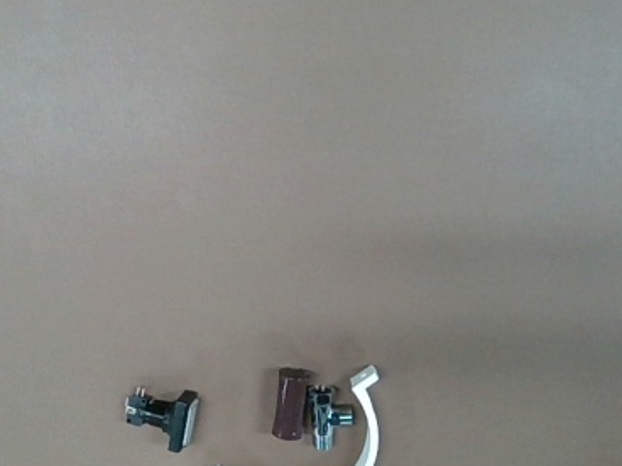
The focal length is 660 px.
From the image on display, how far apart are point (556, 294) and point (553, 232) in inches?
2.26

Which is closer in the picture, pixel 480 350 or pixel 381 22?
pixel 381 22

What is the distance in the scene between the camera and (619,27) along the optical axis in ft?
1.960

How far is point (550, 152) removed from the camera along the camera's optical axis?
60.5 cm

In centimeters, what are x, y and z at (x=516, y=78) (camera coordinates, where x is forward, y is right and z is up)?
(59.5, 17.3, 13.1)

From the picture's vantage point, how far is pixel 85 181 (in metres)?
0.573

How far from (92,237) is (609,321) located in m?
0.477

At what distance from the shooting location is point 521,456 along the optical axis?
0.636 meters

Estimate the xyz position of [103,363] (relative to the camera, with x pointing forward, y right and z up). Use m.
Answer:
(0.593, -0.195, -0.124)

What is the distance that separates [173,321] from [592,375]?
0.391 m

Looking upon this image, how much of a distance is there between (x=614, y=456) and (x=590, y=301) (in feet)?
0.508

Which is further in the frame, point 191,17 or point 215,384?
point 215,384

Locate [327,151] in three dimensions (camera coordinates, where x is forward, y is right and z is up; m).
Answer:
(0.589, 0.012, 0.071)

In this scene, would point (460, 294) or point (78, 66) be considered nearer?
point (78, 66)

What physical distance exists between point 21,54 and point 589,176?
509 mm

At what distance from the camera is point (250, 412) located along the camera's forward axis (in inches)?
24.00

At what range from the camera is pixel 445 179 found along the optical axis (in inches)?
23.62

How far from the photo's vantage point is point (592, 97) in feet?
1.976

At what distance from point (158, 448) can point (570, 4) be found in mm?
538

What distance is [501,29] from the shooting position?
58.9 centimetres

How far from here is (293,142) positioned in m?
0.586
